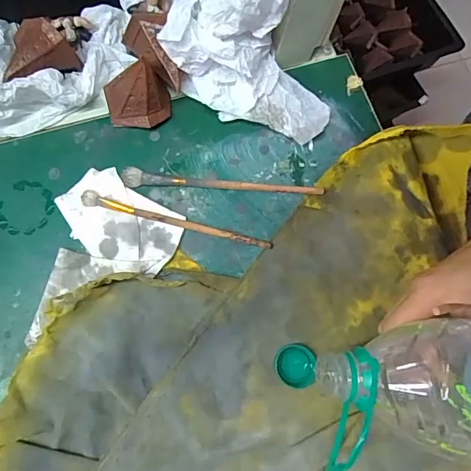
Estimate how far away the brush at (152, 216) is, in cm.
37.8
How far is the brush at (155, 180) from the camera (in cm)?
39.0
